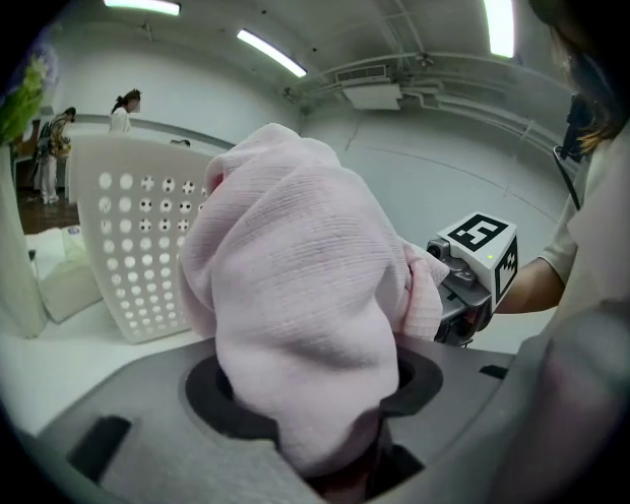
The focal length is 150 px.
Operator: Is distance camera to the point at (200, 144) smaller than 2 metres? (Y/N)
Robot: N.
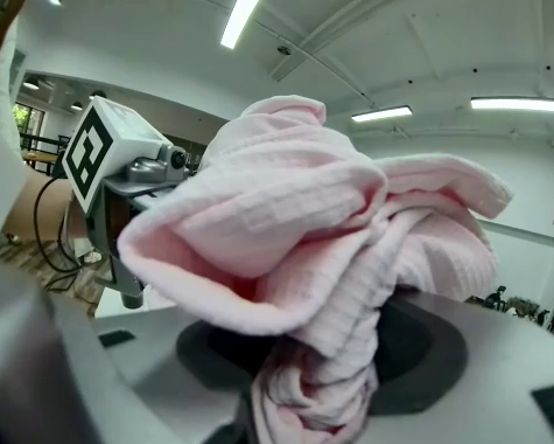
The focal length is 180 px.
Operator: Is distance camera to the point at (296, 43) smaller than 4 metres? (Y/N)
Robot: Y.
